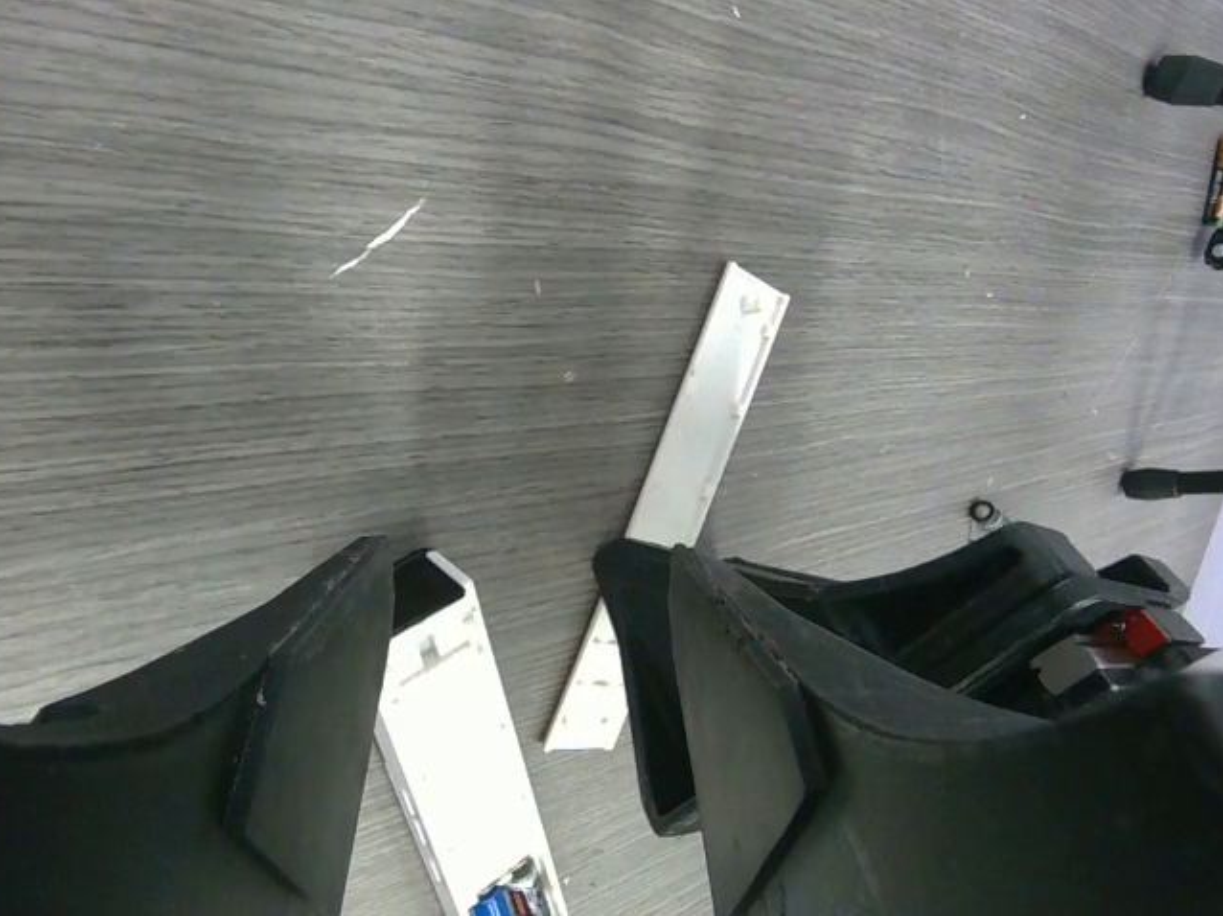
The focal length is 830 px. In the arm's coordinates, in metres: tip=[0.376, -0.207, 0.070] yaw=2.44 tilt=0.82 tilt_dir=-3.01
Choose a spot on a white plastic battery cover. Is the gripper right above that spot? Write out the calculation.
White plastic battery cover: at (443, 729)
Spot straight below the gripper: (391, 482)
Offset right in the picture ~ 0.000 m
Offset up in the picture ~ -0.054 m
Picture right, in the arm's axes = (cos(yaw), sin(yaw)) = (cos(2.44), sin(2.44)) = (-0.764, 0.645)
Picture up, in the arm's axes = (-sin(yaw), cos(yaw)) = (-0.645, -0.764)
Move = offset right * picture right + offset up * picture up = 0.000 * (-0.764, 0.645) + (-0.054) * (-0.645, -0.764) = (0.035, 0.041) m
Target = tip + move = (0.376, -0.207) + (0.035, 0.041) = (0.411, -0.166) m
Distance to move = sqrt(0.035**2 + 0.041**2) = 0.054 m
Lined up (within 0.02 m)? 0.054 >= 0.02, so no
